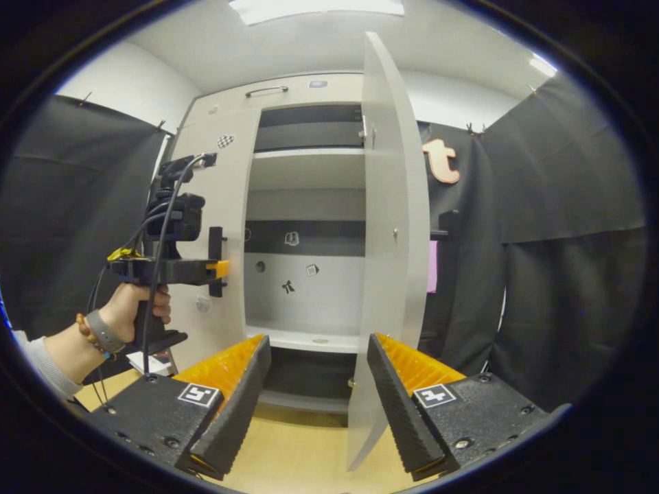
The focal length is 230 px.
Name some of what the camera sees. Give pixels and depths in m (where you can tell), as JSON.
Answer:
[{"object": "inner back panel", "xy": [303, 274], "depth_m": 0.452}, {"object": "wooden floor", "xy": [303, 453]}]

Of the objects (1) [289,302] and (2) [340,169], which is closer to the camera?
(2) [340,169]

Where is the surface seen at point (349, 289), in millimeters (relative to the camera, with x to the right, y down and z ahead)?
(40, 94, 442)

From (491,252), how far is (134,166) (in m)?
1.204

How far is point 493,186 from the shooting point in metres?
0.535

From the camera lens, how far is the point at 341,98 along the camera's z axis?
25.5cm

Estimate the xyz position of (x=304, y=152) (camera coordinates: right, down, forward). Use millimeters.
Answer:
(-30, -144, 278)

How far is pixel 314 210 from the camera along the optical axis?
447 millimetres

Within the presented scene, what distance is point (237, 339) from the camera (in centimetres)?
25.7

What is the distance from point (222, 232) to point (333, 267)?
0.801 ft

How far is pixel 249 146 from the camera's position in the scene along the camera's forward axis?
254 mm

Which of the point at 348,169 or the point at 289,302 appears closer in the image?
the point at 348,169

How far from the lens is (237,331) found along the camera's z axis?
25.7 centimetres

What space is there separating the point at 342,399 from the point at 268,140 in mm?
575

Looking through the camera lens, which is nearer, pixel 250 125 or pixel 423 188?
pixel 423 188

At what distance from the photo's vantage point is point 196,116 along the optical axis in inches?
10.47

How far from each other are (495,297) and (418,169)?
688 millimetres

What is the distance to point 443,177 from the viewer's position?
1.815 ft
